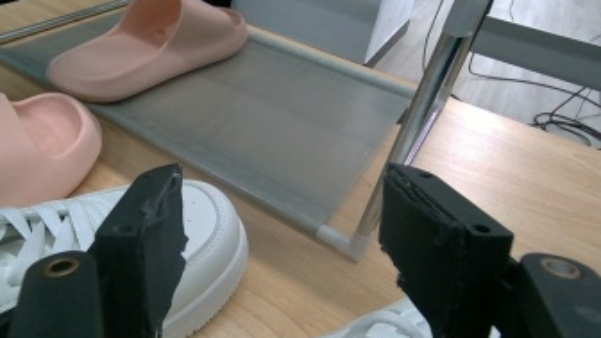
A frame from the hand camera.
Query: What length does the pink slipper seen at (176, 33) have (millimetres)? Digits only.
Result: 215
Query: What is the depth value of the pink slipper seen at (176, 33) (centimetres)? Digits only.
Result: 41.0
